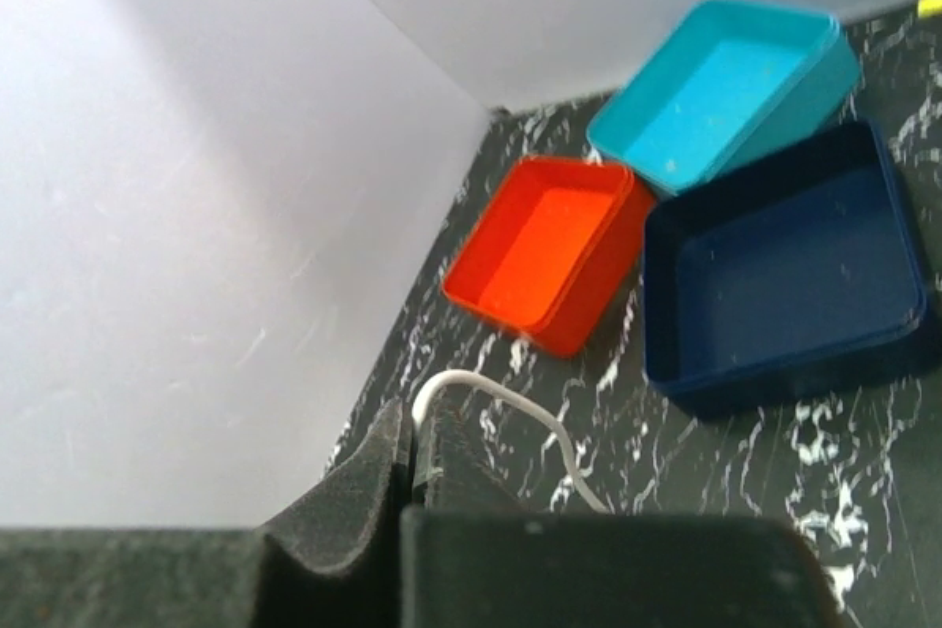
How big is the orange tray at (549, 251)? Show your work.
True size ~ 19.6 cm
Opposite edges: (505, 326), (602, 165)
Size in pixels = sqrt((602 - 505)**2 + (326 - 165)**2) = 188 px
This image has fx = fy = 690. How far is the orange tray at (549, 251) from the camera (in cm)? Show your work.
Depth = focal length * true size / size in pixels = 690 * 19.6 / 188 = 71.9 cm
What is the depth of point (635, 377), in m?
0.590
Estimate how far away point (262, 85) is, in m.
0.827
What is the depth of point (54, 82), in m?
0.700
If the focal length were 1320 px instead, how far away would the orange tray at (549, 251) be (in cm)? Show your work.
Depth = focal length * true size / size in pixels = 1320 * 19.6 / 188 = 137.6 cm
